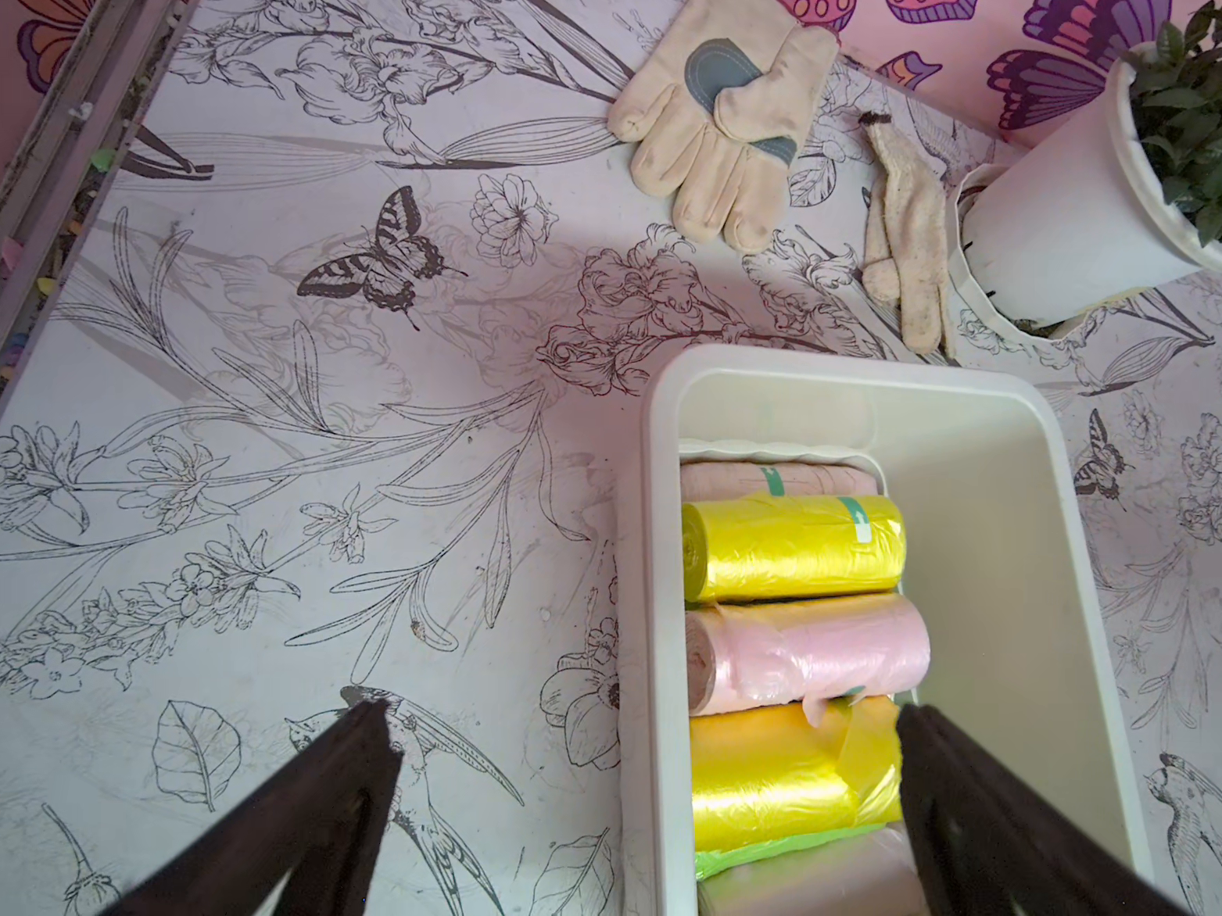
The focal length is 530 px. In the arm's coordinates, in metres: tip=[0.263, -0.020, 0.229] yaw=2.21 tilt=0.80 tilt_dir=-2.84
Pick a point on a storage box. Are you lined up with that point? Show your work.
Storage box: pixel (657, 547)
Spot straight below the gripper: (524, 641)
Offset right in the picture: about 0.027 m
Offset up in the picture: about 0.038 m
Picture right, in the arm's axes = (cos(yaw), sin(yaw)) = (cos(2.21), sin(2.21)) = (-0.597, 0.803)
Picture up, in the arm's axes = (-sin(yaw), cos(yaw)) = (-0.803, -0.597)
Move = offset right * picture right + offset up * picture up = 0.027 * (-0.597, 0.803) + 0.038 * (-0.803, -0.597) = (-0.047, -0.001) m
Target = tip + move = (0.263, -0.020) + (-0.047, -0.001) = (0.216, -0.021) m
Length of the move = sqrt((-0.047)^2 + (-0.001)^2) = 0.047 m
Lined up (within 0.02 m)? 0.047 >= 0.02, so no
